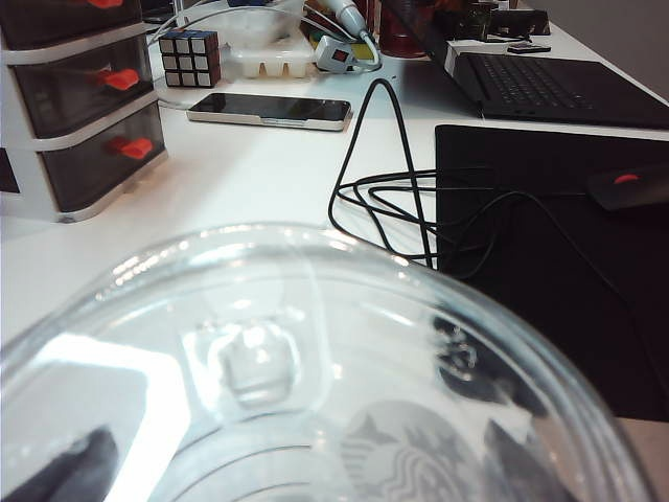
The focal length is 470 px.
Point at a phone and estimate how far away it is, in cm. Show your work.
Pixel: (233, 109)
Edge pixels: (195, 105), (349, 116)
Apparent size = √((349 - 195)² + (116 - 105)²) = 154 px
True size ≈ 16.4 cm
Distance = focal length × true size / apparent size = 470 × 16.4 / 154 = 50.1 cm
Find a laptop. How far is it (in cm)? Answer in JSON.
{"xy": [528, 88], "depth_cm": 58.8}
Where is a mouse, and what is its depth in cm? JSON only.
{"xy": [642, 185], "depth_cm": 32.7}
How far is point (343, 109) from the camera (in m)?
0.511
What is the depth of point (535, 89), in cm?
58.7
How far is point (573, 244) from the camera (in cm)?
29.6
